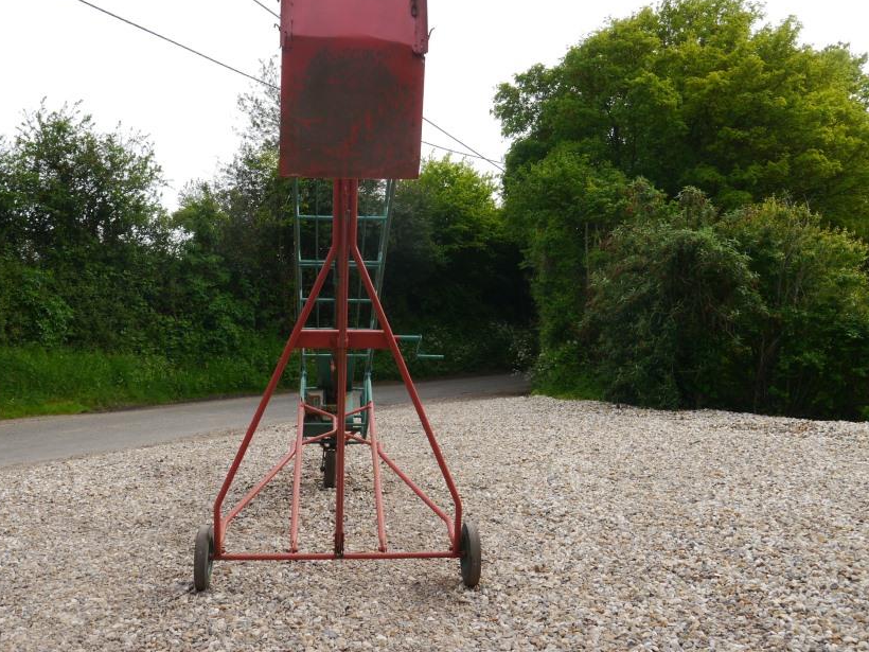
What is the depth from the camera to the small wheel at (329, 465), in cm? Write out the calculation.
Edges: (329, 447), (328, 488)
True size across the line of sight ~ 35.7 cm
Size in the image = sqrt((329 - 328)**2 + (488 - 447)**2) = 41 px
Focal length ~ 880 px
Depth = focal length * true size / size in the image = 880 * 35.7 / 41 = 766.2 cm
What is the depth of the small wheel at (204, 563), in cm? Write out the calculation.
Edges: (205, 525), (202, 592)
True size across the line of sight ~ 37.5 cm
Size in the image = sqrt((205 - 202)**2 + (592 - 525)**2) = 67 px
Depth = focal length * true size / size in the image = 880 * 37.5 / 67 = 492.5 cm
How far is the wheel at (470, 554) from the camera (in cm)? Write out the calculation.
Edges: (470, 522), (470, 589)
True size across the line of sight ~ 37.6 cm
Size in the image = 589 - 522 = 67 px
Depth = focal length * true size / size in the image = 880 * 37.6 / 67 = 493.9 cm
